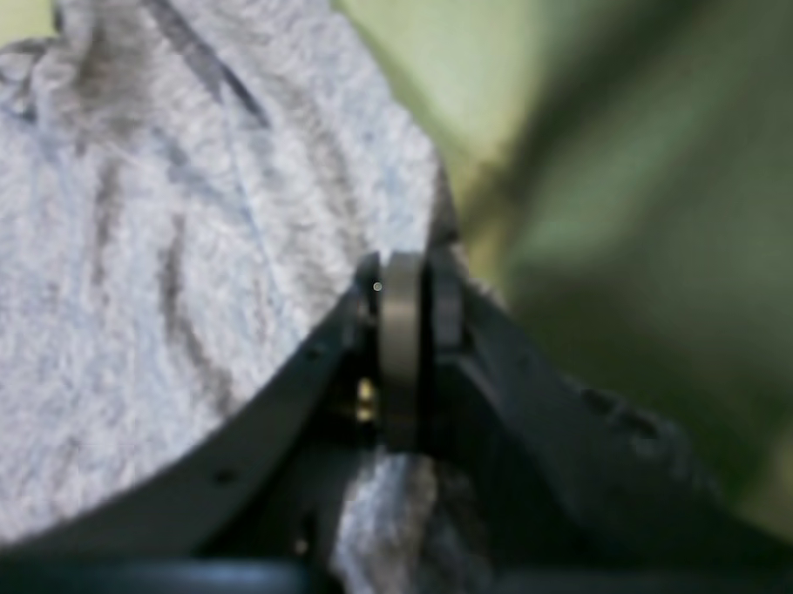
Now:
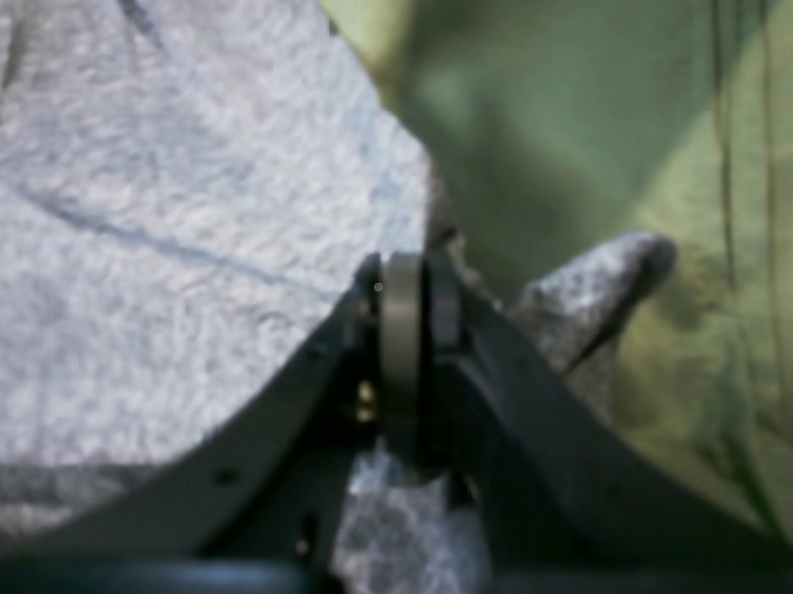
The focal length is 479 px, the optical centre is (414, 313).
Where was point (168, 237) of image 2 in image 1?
hidden
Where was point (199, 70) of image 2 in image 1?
[242, 245]
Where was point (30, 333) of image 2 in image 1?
hidden
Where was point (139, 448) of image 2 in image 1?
out of view
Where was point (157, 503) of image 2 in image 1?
on the gripper
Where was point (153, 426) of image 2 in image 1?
out of view
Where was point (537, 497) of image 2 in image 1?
on the gripper
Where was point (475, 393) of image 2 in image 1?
on the gripper
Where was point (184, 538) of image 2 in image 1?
on the gripper
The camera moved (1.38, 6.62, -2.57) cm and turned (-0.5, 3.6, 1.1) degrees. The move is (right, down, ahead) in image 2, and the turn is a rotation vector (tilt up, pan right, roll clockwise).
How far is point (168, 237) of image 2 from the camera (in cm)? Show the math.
Same point in image 1: hidden, so can't triangulate
Depth by eye ≈ 15.4 cm
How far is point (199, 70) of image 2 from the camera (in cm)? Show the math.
Same point in image 1: (242, 245)
Lens distortion: small
With the camera's turn undone = (242, 245) rotated by (0.5, -3.6, -1.1) degrees = (206, 243)
Disparity in y = 243 − 70 = 173 px
Pixels from centre = 243 − 313 = -70 px
Depth = (focal length × move down − pixels from centre × move ahead) / disparity = (479 × 6.62 − (-70) × (-2.57)) / 173 = (3170.98 − 179.9) / 173 = 2991.08 / 173 = 17.3 cm
